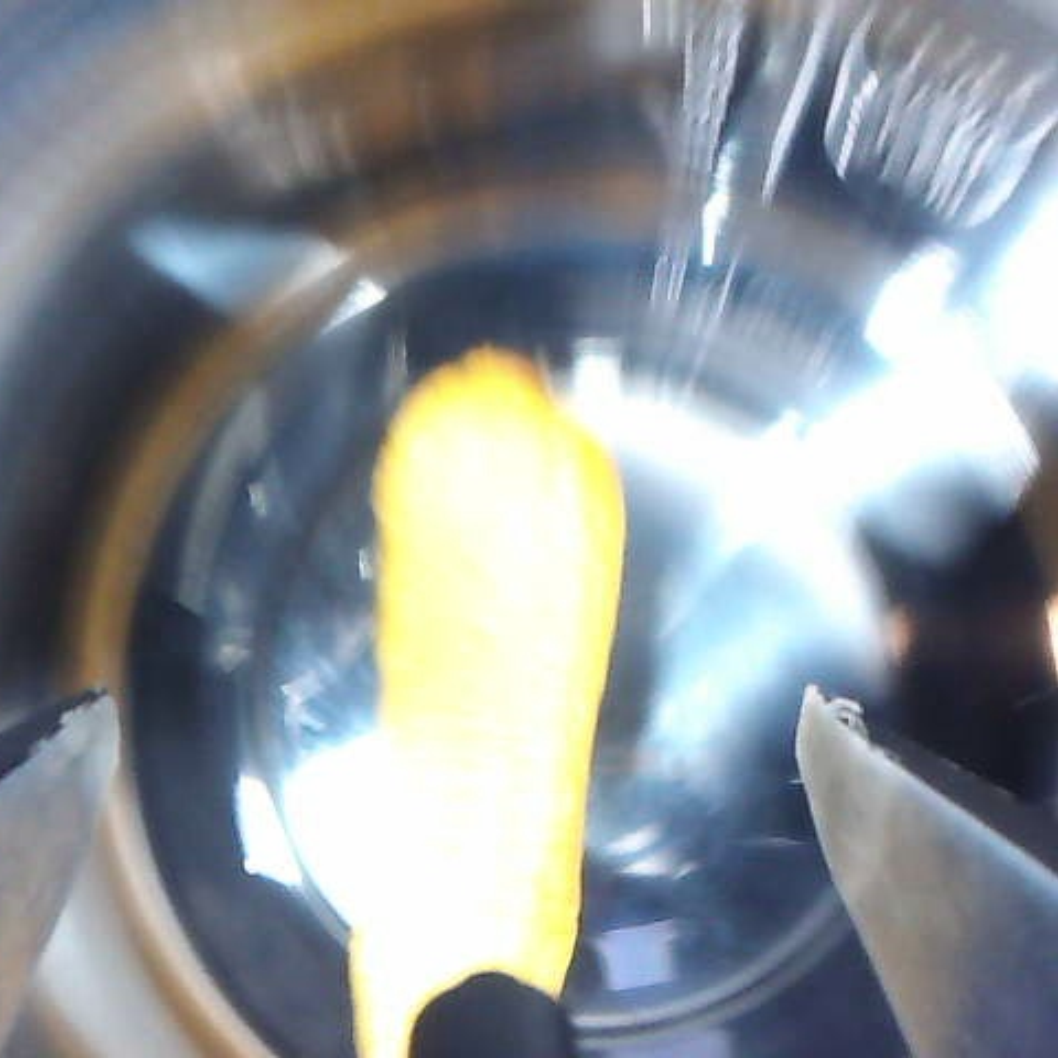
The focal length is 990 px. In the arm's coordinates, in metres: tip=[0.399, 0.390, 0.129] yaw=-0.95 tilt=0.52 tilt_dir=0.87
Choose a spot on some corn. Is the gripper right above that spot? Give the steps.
Corn: at (494, 686)
Spot straight below the gripper: (504, 705)
Offset right in the image ≈ -0.002 m
Offset up in the image ≈ 0.003 m
Image right, in the arm's axes = (cos(yaw), sin(yaw)) = (cos(-0.95), sin(-0.95)) = (0.582, -0.813)
Image up, in the arm's axes = (-sin(yaw), cos(yaw)) = (0.813, 0.582)
Move = offset right · image right + offset up · image up = -0.002 · (0.582, -0.813) + 0.003 · (0.813, 0.582) = (0.001, 0.003) m
New position = tip + move = (0.399, 0.390) + (0.001, 0.003) = (0.400, 0.393) m
Distance to move = √(0.001² + 0.003²) = 0.003 m
Lined up (within 0.02 m)? 0.003 < 0.02, so yes
